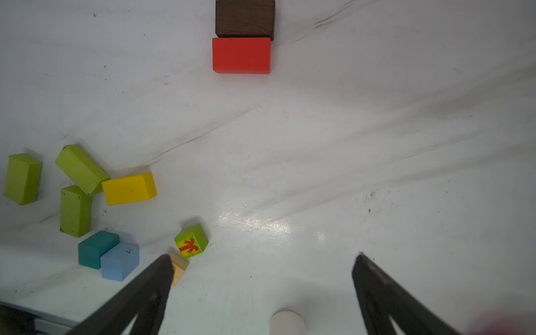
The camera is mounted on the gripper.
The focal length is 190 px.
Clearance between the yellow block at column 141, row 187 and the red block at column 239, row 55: 14cm
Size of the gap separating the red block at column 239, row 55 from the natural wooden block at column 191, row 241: 17cm
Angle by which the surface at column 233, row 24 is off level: 1 degree
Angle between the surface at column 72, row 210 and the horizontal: 0 degrees
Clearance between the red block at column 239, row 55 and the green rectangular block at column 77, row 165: 19cm
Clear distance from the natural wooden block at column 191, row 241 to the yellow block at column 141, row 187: 5cm
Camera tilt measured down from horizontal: 76 degrees
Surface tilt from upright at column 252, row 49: 89 degrees
